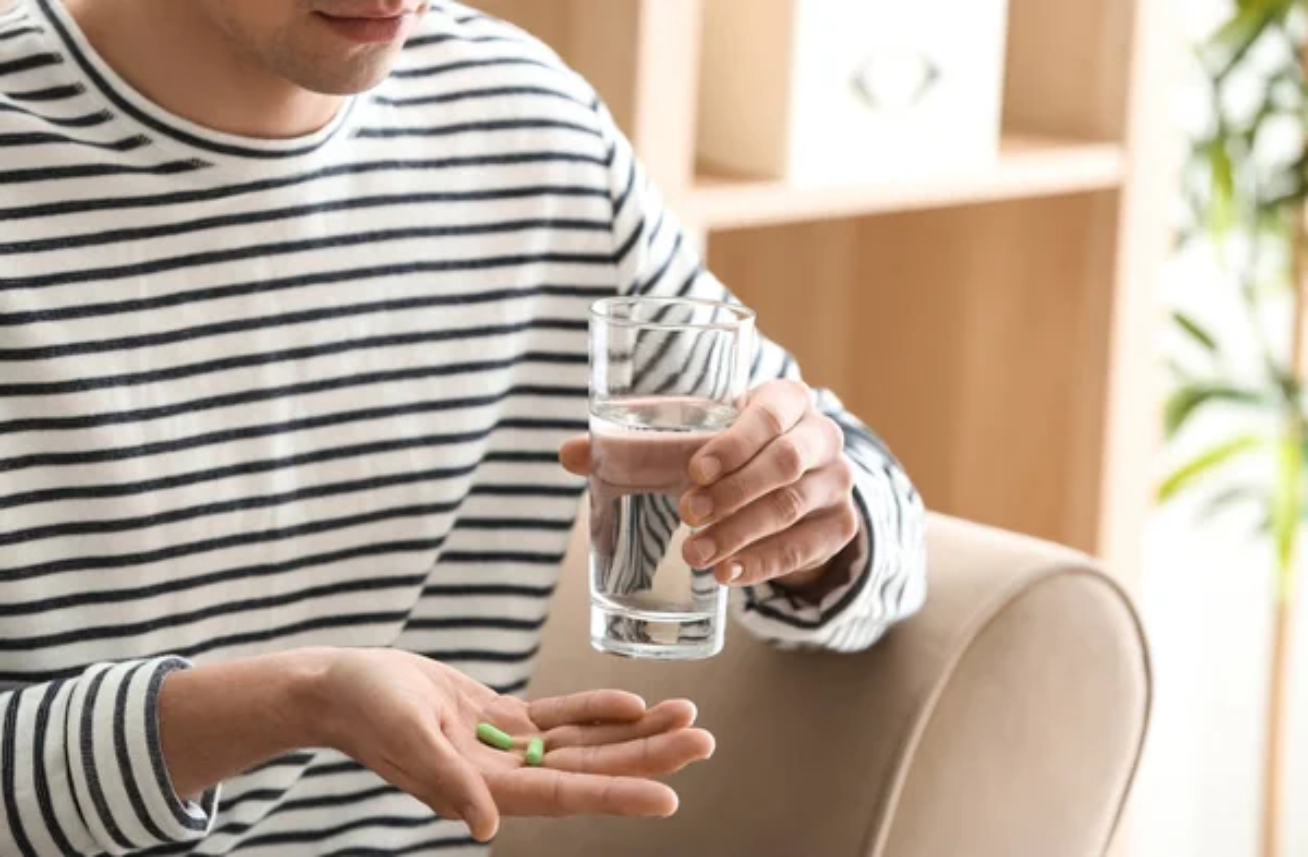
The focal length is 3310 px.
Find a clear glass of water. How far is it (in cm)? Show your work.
Pixel: (648, 467)
Edges: (644, 655), (670, 302)
Size in the image = √((670 - 644)² + (655 - 302)²) = 354 px
Real size ≈ 14.2 cm
Distance from the camera = focal length · real size / size in the image = 3310 · 14.2 / 354 = 132.8 cm
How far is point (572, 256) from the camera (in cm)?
165.6
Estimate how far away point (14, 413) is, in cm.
145.4
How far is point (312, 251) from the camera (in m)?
1.553
